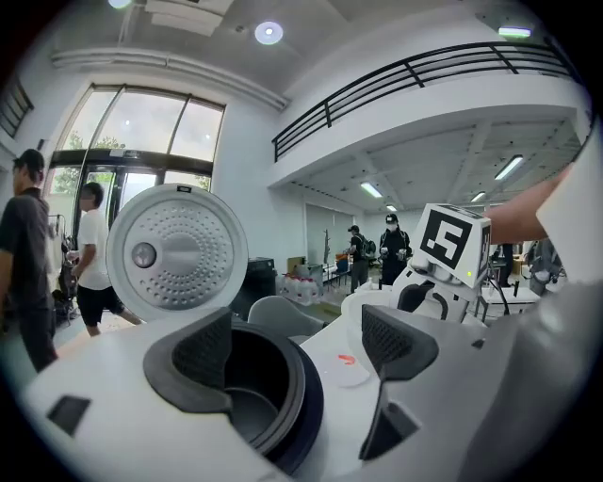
How far does the camera sit from the spot at x=285, y=329 in metres? approximately 0.83 m
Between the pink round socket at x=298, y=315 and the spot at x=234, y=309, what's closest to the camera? I can't see the pink round socket here.
